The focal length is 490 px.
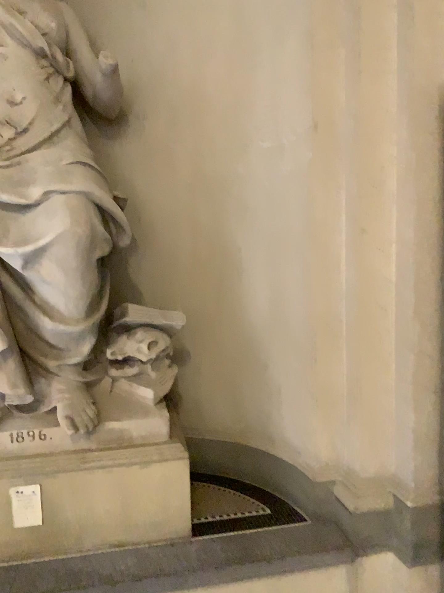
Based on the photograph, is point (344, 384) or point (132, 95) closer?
point (344, 384)

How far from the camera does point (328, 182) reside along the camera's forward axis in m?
2.68

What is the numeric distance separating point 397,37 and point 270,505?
2.61 m

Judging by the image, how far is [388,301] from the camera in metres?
2.50

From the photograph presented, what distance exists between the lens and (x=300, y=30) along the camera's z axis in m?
2.65

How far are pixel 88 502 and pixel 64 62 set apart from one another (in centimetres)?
242

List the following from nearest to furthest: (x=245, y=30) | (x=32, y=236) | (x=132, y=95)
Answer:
(x=32, y=236)
(x=245, y=30)
(x=132, y=95)

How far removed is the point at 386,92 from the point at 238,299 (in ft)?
4.84

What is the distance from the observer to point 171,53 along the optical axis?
10.8 ft

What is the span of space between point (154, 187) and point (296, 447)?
6.30ft

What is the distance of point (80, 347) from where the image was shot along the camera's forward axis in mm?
2541

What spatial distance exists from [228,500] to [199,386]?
0.78 m

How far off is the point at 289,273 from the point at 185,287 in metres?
0.83

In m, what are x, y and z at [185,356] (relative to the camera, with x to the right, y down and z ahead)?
(-0.25, 0.40, 3.19)

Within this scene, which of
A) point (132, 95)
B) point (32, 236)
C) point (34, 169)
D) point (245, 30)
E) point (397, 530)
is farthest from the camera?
point (132, 95)

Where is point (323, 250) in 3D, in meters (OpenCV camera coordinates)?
(0.56, -0.24, 2.72)

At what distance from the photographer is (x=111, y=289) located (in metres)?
3.03

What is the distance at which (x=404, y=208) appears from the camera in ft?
7.79

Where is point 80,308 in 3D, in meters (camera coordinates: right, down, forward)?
(-0.69, 0.06, 2.40)

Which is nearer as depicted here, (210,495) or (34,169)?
(34,169)

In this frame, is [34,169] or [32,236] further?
[34,169]

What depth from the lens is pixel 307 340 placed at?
2.77 metres

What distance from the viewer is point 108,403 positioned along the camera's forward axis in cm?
265
